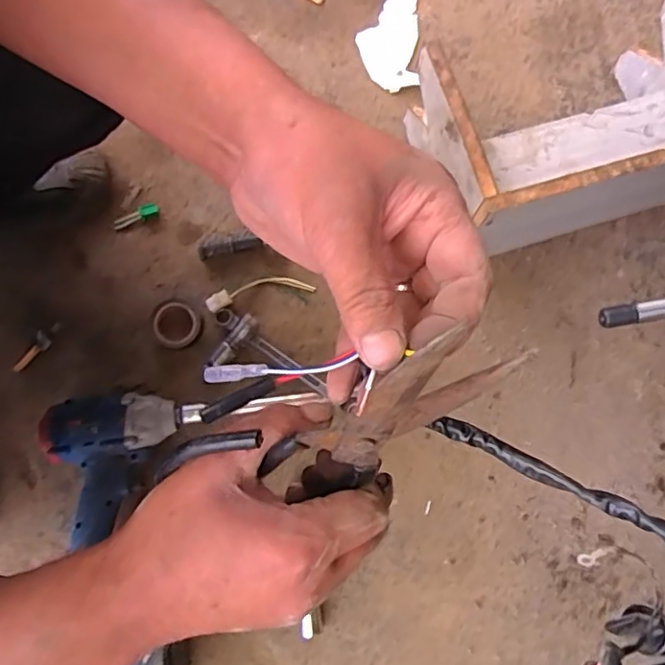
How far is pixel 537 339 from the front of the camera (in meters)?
0.680

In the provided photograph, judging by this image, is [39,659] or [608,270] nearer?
[39,659]

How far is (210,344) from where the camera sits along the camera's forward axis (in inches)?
26.27

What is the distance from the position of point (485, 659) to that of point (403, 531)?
0.490ft

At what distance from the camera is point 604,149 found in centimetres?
63.3

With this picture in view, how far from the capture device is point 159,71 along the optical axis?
0.270 metres

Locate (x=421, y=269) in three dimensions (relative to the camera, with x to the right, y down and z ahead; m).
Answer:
(0.040, -0.029, 0.268)

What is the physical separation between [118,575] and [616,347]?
0.574 metres

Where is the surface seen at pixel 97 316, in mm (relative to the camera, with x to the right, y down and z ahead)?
(-265, -19, 682)

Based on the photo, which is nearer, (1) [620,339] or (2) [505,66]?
(1) [620,339]

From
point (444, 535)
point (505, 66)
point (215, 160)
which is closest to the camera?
point (215, 160)

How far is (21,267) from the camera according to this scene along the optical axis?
2.286 ft

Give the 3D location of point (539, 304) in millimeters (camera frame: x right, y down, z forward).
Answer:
(240, -32, 687)

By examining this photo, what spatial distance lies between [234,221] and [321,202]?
0.481 metres

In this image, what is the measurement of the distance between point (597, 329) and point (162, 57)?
561 mm

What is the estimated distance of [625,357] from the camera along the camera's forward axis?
0.670 meters

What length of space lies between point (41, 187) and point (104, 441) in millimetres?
287

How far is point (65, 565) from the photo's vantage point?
0.931 feet

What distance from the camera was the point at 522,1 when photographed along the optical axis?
76.1 cm

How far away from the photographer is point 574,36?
0.746 metres

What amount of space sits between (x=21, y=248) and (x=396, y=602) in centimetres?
57.6

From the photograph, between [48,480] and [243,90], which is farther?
[48,480]

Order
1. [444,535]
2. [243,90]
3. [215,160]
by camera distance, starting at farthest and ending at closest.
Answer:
[444,535] → [215,160] → [243,90]
